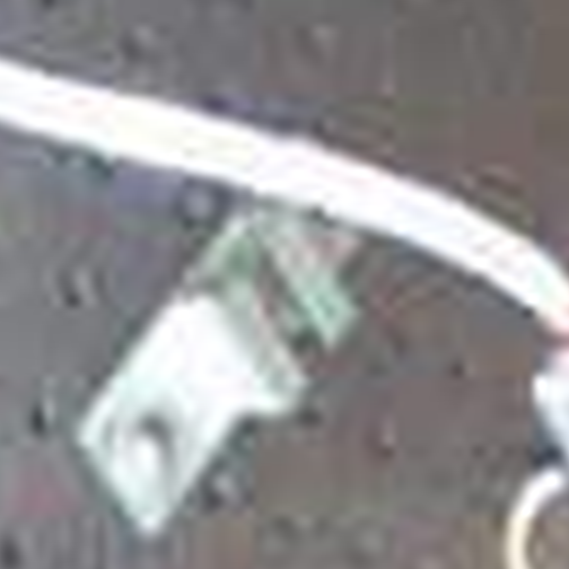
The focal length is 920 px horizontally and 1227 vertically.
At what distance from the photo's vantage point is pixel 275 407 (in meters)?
0.22

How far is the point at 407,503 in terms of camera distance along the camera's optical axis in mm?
270

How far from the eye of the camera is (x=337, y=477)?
0.26 metres

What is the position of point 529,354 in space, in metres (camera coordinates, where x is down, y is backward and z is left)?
(0.017, -0.300, -0.082)

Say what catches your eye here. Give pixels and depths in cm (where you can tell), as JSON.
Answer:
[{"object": "cable", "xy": [231, 161]}, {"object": "fixture", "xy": [205, 363], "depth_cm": 23.3}]

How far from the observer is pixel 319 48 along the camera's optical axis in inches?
10.29

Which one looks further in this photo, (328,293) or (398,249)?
(398,249)

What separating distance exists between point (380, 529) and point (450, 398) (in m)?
0.04

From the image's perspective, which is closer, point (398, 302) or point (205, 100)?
point (205, 100)

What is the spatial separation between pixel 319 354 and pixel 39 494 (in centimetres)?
8.4

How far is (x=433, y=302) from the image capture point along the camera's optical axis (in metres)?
0.28

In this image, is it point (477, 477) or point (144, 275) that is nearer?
point (144, 275)

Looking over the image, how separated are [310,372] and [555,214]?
109 millimetres

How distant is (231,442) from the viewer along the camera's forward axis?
0.24 metres

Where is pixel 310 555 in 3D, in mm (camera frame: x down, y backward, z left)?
(57, -251, -7)

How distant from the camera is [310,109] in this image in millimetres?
257

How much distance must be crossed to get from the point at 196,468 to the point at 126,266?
0.138 feet

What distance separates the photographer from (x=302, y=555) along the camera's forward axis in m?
0.25
